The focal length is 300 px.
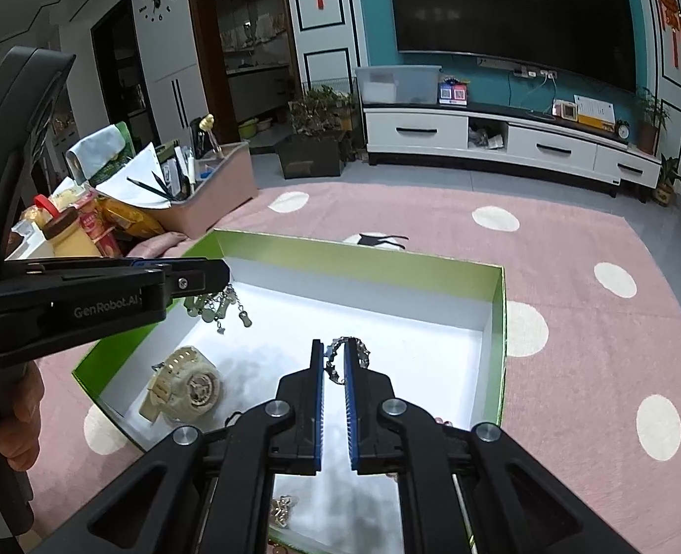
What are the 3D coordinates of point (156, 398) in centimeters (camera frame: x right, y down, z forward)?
(-15.0, 10.1, 20.2)

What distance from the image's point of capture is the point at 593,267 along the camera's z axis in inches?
11.20

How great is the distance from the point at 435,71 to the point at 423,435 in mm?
1740

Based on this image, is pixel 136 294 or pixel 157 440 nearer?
pixel 136 294

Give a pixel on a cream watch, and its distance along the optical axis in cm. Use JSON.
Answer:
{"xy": [187, 388], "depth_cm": 18.9}

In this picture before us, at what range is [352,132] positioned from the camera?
5.850 feet

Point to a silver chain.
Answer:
(363,353)

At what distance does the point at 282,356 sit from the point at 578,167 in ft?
6.329

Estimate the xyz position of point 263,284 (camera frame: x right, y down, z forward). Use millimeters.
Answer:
(-82, 8, 317)

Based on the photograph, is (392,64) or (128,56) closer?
(392,64)

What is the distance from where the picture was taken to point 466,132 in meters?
1.455

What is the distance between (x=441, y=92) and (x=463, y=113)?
0.193 metres

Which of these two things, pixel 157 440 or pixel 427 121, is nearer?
pixel 157 440

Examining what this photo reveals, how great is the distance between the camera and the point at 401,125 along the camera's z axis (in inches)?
61.23

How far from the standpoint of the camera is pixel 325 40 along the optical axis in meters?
1.558

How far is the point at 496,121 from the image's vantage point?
4.694 ft

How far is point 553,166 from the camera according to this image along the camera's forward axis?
1.369 meters

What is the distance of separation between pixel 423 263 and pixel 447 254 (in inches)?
5.23

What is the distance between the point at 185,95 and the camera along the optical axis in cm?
209.0
